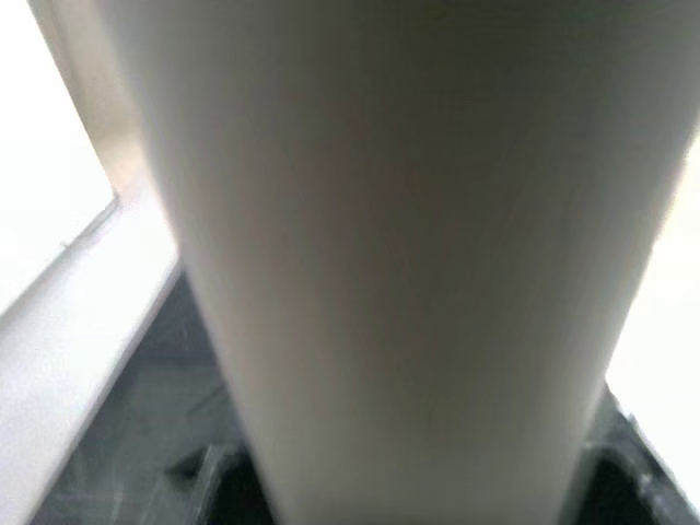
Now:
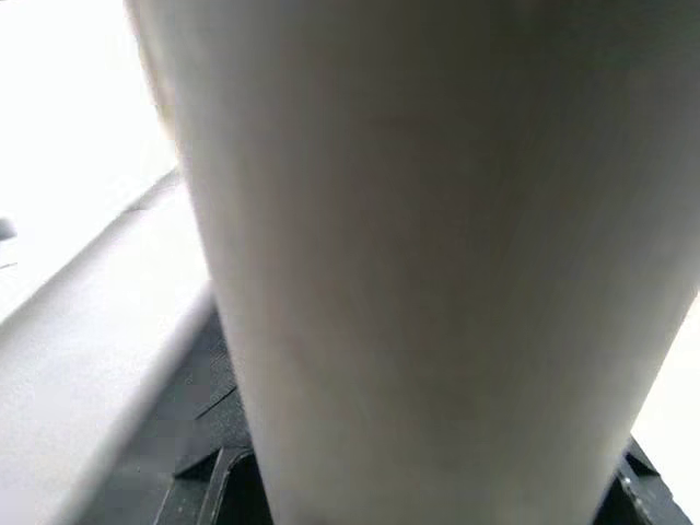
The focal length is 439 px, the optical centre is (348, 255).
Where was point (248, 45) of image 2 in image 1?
out of view
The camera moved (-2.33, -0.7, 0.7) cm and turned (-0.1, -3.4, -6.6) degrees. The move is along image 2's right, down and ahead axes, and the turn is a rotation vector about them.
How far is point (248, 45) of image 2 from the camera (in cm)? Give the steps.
In image 1: out of view, so can't triangulate
Estimated depth ≈ 3.6 cm
